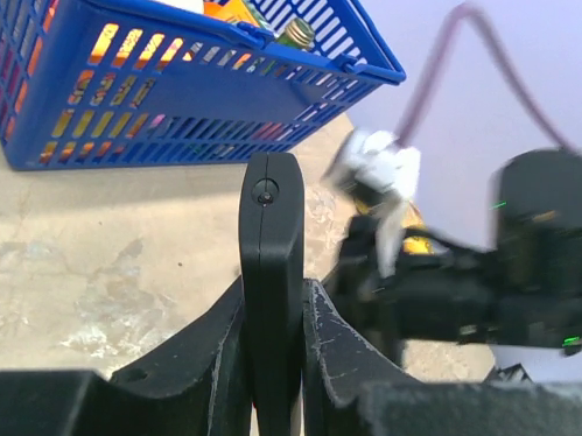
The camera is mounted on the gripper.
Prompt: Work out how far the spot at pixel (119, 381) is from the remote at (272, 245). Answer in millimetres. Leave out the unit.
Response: 35

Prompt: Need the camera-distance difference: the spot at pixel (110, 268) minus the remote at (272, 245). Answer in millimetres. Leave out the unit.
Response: 298

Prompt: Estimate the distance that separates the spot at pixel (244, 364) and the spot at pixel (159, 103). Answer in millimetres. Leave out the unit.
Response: 301

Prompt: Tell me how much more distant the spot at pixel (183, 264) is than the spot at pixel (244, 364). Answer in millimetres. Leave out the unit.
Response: 329

